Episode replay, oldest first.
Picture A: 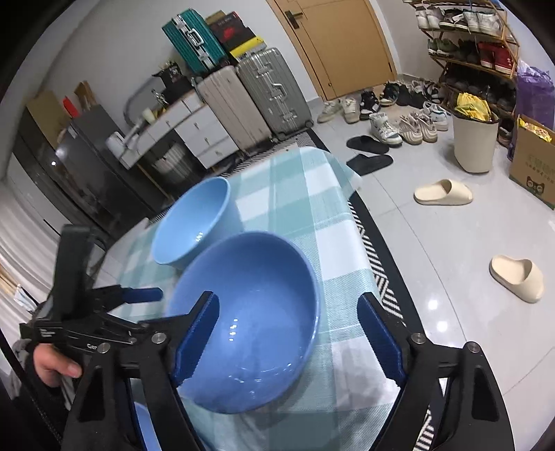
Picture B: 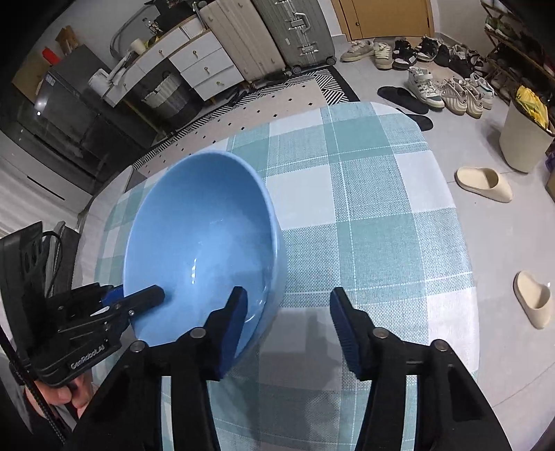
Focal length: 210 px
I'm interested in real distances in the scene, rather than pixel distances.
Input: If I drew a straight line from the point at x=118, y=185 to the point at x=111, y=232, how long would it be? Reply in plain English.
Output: 48.8 cm
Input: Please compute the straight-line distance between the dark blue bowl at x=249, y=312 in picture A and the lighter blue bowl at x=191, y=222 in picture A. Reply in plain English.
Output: Roughly 21.9 cm in a straight line.
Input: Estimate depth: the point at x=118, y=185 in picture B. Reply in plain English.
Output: 68.6 cm from the camera.
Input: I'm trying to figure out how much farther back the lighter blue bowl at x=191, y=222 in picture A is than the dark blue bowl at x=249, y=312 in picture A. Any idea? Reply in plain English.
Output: by 13.4 cm
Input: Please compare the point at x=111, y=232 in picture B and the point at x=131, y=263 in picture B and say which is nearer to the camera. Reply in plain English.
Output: It's the point at x=131, y=263 in picture B.
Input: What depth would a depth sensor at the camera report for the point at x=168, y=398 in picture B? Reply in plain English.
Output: 19.0 cm from the camera.
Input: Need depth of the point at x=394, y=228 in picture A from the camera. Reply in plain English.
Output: 71.4 cm.
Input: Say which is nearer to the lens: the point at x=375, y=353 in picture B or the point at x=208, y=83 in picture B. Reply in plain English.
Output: the point at x=375, y=353 in picture B
